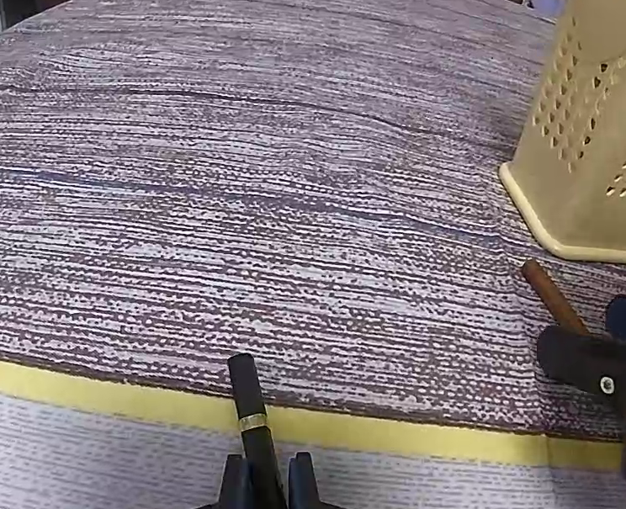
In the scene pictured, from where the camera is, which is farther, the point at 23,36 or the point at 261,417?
the point at 23,36

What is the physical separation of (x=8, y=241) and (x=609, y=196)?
230 millimetres

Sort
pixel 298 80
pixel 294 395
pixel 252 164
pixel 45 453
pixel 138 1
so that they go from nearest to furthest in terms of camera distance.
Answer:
pixel 45 453, pixel 294 395, pixel 252 164, pixel 298 80, pixel 138 1

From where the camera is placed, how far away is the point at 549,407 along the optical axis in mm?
151

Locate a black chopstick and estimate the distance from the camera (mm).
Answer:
[249,401], 133 mm

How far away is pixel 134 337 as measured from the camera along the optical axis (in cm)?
14.5

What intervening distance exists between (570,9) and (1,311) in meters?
0.236

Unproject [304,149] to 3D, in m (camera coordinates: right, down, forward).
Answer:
(-0.003, -0.046, 0.223)

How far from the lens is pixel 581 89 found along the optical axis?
6.92 inches

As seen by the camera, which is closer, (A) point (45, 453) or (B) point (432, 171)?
(A) point (45, 453)

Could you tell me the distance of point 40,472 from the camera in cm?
11.0

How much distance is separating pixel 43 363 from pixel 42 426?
2.1cm

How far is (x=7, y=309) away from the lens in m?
0.143

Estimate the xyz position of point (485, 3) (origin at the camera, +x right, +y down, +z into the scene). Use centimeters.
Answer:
(18.6, -27.4, 48.7)

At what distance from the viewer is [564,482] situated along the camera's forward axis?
132mm

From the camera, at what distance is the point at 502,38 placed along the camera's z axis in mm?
406

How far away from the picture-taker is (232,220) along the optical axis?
0.185 m

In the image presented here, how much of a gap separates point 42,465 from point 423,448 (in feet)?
0.341
